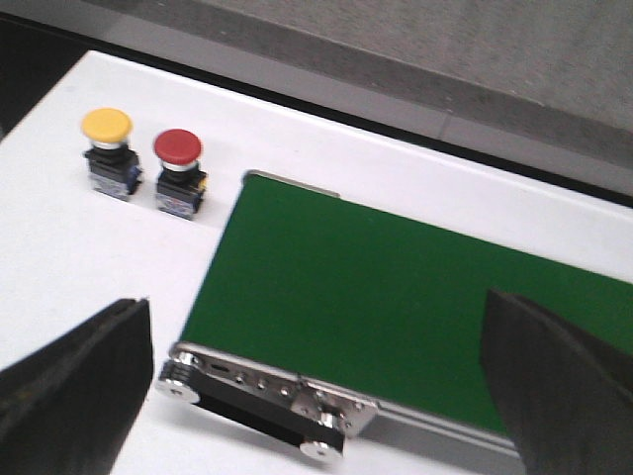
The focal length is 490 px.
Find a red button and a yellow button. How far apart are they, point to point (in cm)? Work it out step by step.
Red button: at (176, 145), depth ≈ 39.4 cm
Yellow button: at (106, 124), depth ≈ 39.5 cm
Gap across the image ≈ 5.9 cm
Depth gap = 39.5 - 39.4 = 0.1 cm
Total distance = √(gap across the image² + depth gap²) = √(5.9² + 0.1²) = 5.9 cm
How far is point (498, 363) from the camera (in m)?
0.104
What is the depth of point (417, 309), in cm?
34.7
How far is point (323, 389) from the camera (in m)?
0.298
